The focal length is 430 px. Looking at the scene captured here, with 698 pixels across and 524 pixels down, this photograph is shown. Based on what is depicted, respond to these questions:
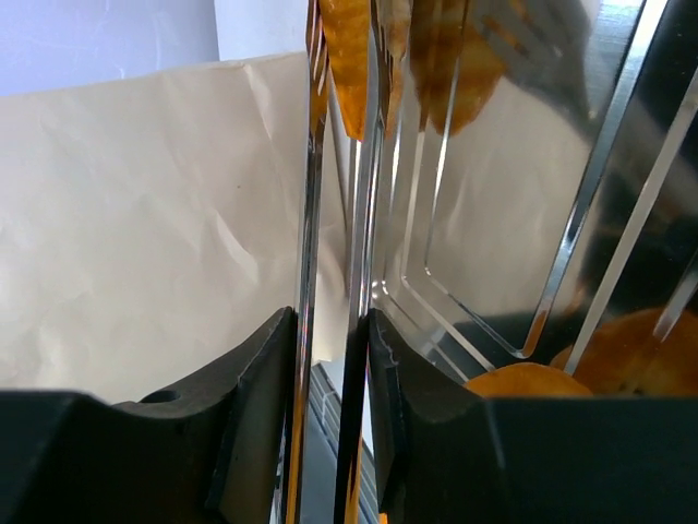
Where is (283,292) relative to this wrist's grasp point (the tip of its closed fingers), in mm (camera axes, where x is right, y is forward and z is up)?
(-46, 186, -2)

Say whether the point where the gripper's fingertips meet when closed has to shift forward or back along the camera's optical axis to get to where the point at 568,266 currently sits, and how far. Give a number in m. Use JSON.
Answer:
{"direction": "forward", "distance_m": 0.026}

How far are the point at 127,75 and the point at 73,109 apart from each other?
18.49 inches

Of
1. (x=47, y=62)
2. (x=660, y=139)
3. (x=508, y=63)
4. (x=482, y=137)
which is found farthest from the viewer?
(x=47, y=62)

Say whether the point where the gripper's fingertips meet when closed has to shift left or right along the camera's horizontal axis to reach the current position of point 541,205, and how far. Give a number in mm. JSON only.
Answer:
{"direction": "right", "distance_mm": 88}

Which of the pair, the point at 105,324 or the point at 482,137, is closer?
the point at 482,137

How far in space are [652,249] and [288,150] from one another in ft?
0.781

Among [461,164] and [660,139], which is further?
[461,164]

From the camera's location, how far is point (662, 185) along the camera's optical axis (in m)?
0.137

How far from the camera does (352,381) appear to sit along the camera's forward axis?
0.128 m

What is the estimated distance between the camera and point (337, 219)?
34.8 centimetres

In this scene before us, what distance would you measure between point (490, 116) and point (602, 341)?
109 mm

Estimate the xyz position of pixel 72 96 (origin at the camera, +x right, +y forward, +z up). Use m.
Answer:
(-0.168, 0.256, 0.104)

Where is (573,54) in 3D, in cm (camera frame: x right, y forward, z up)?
(8.2, 15.4, 7.8)

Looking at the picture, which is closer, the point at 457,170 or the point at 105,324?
the point at 457,170

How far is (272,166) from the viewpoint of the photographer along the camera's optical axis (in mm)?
307

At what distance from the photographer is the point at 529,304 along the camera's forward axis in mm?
199

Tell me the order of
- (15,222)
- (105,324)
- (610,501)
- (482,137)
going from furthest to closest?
(105,324) → (15,222) → (482,137) → (610,501)

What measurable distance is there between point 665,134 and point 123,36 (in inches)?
28.05

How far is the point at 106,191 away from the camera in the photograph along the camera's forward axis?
26.3cm

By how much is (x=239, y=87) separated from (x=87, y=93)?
9.4 cm

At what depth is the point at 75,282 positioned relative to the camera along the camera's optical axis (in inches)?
10.43

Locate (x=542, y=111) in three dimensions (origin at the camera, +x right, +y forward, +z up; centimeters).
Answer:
(7.8, 17.1, 6.3)

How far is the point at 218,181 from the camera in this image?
291 mm

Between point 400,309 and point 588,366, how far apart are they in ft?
0.484

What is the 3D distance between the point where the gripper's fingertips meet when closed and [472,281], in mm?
112

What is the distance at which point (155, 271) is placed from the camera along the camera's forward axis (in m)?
0.284
